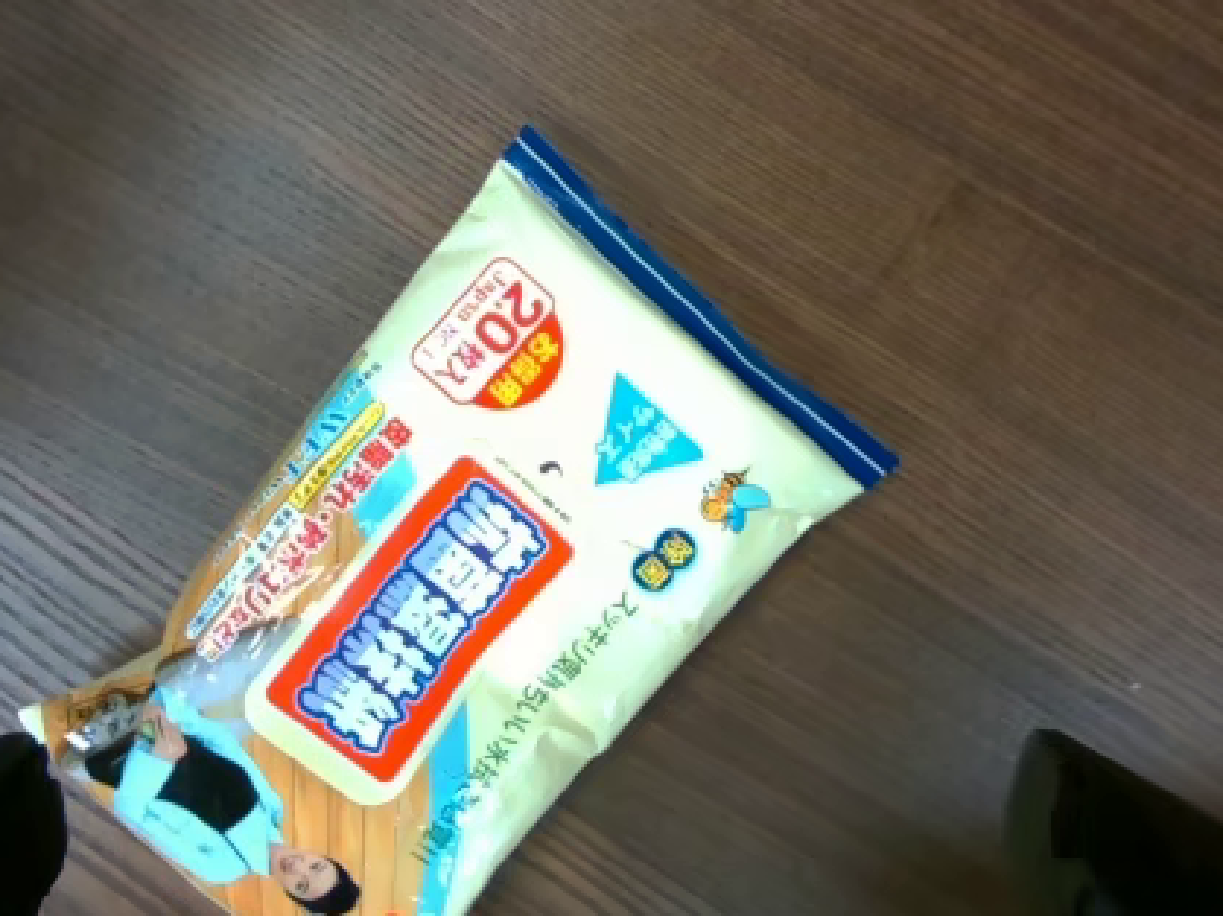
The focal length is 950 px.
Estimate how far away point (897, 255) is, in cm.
27.2
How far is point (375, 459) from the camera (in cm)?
25.3
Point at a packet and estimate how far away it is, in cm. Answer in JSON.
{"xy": [556, 468], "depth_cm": 25.8}
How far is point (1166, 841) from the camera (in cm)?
7.2
